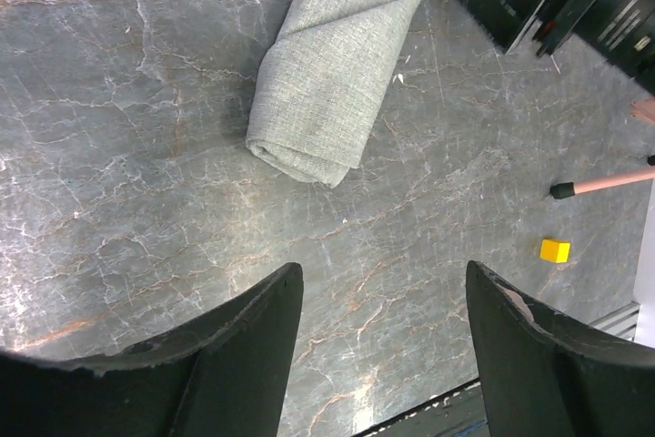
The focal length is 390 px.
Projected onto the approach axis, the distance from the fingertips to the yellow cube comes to 20.3 cm.
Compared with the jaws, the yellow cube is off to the right.
